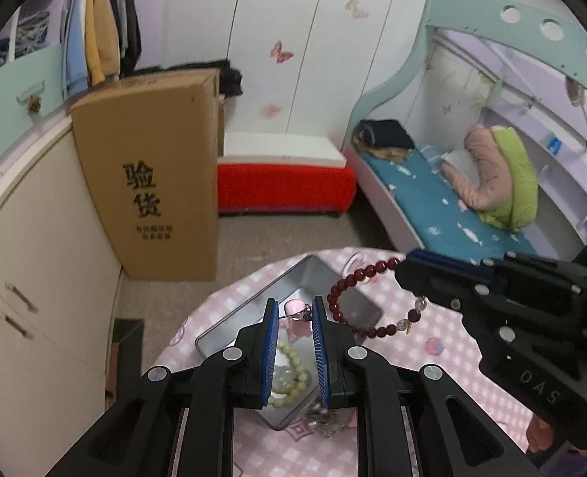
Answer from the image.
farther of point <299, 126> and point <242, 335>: point <299, 126>
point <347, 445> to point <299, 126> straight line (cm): 148.6
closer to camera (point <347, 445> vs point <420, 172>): point <347, 445>
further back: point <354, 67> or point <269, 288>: point <354, 67>
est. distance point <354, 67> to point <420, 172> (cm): 73.5
